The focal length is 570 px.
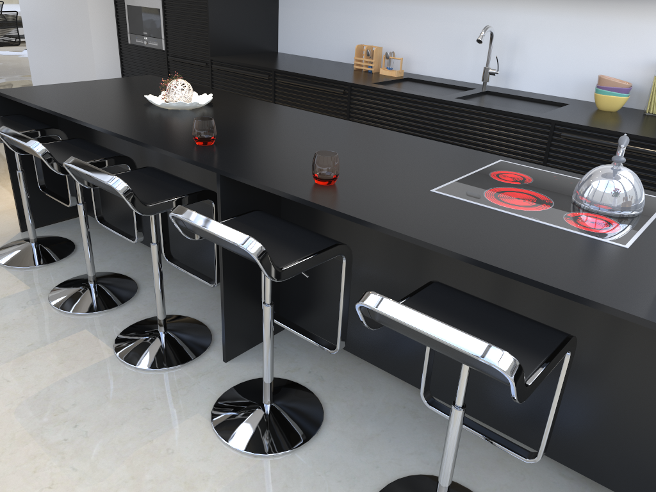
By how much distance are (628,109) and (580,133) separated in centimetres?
74

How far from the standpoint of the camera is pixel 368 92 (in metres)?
3.91

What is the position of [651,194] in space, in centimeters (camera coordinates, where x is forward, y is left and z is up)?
(204, -116, 19)

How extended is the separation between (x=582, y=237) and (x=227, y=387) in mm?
1425

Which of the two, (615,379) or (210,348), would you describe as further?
(210,348)

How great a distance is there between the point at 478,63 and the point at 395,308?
3.42m

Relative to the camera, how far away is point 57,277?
301 centimetres

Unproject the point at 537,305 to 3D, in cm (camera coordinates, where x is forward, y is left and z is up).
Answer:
(176, -65, -19)

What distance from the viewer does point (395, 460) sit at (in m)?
1.97

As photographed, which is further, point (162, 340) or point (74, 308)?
point (74, 308)

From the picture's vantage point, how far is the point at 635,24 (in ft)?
11.4

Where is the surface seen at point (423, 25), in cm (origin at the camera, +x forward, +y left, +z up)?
(437, -73, 170)

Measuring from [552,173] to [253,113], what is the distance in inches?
58.9

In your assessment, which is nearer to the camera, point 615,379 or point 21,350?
point 615,379

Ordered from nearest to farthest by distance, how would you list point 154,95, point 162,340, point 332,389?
point 332,389
point 162,340
point 154,95

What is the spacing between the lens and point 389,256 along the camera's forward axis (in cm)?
208

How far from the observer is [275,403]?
210 cm

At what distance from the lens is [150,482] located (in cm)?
183

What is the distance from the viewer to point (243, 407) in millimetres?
2099

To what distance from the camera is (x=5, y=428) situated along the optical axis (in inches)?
79.2

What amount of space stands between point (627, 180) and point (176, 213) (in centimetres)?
142

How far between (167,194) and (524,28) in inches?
116

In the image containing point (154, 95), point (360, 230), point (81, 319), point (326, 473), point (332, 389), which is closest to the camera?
point (326, 473)
